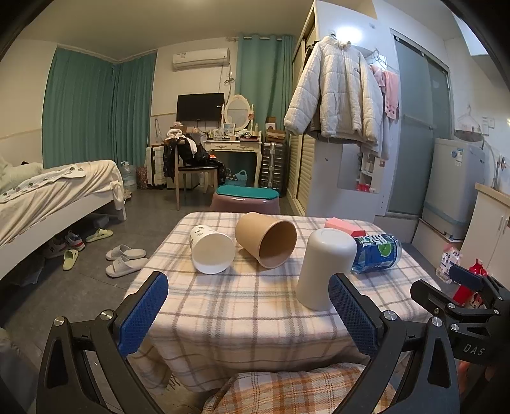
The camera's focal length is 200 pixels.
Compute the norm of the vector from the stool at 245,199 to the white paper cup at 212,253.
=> Approximately 59.6 cm
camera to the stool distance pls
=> Approximately 88.1 cm
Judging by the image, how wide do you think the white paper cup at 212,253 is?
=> Approximately 7.3 cm
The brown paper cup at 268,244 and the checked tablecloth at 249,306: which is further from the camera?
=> The brown paper cup
